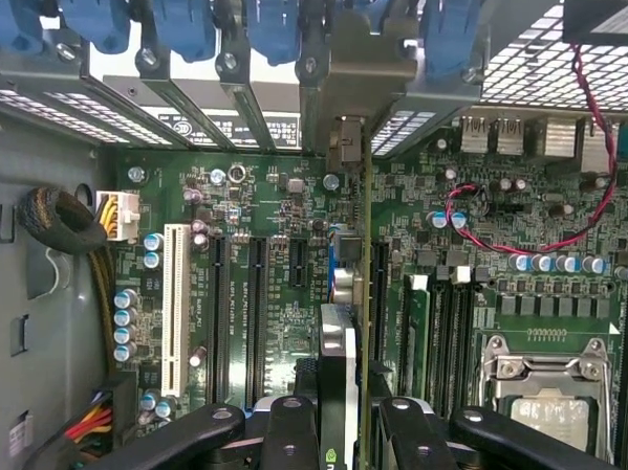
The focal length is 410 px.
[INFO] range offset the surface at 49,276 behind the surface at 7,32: 7.7 cm
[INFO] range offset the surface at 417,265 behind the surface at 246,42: 11.2 cm
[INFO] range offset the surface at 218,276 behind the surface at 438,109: 9.7 cm
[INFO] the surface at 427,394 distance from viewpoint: 21.8 cm
